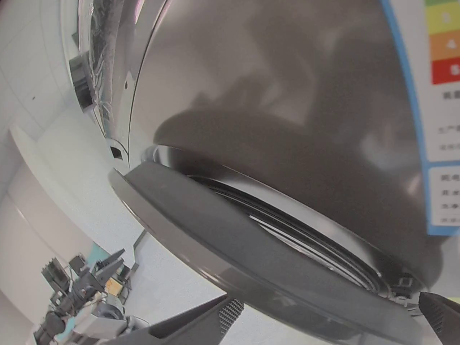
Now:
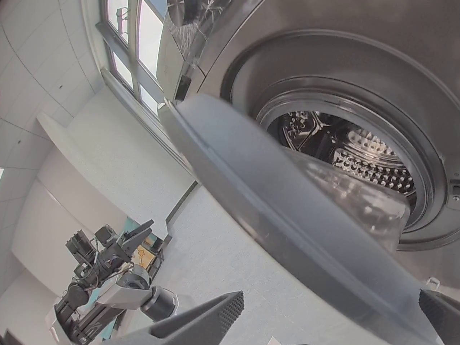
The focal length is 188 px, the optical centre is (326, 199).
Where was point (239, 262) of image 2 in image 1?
[208, 297]
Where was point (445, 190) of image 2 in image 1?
[389, 285]
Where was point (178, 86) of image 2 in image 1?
[115, 152]
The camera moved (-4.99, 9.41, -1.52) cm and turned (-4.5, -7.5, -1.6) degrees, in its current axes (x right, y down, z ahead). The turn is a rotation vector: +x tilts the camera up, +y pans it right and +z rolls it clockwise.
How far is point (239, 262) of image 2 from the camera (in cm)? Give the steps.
Same point in image 1: (208, 297)
Lens distortion: too large to triangulate
Depth ≈ 104.3 cm
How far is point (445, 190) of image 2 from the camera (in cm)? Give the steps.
Same point in image 1: (389, 285)
Lens distortion: too large to triangulate
Depth ≈ 20.3 cm
